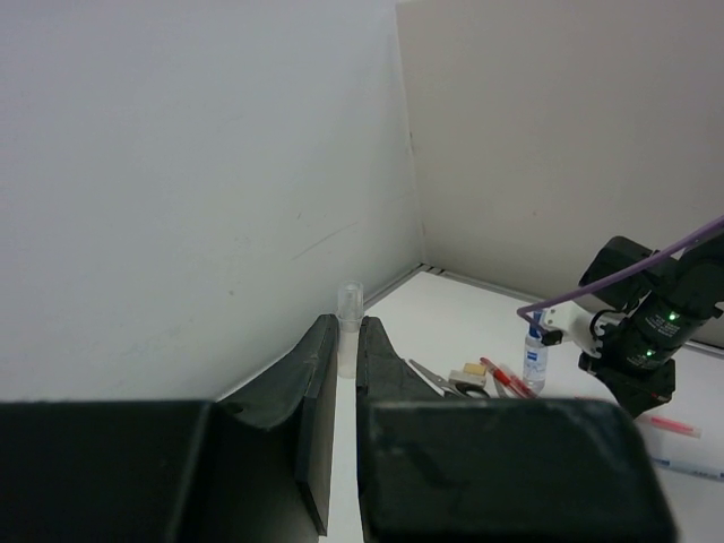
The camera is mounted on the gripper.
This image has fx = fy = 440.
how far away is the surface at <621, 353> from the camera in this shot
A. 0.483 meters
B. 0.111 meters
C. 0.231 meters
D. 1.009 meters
A
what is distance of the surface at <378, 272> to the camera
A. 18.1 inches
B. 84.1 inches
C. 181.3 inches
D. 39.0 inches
D
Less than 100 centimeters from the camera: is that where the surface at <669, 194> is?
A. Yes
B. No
A
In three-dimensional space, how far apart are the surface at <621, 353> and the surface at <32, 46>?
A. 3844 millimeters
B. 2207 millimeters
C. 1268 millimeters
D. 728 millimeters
D
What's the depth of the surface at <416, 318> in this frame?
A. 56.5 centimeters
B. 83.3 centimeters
B
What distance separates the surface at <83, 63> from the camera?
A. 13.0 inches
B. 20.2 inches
B
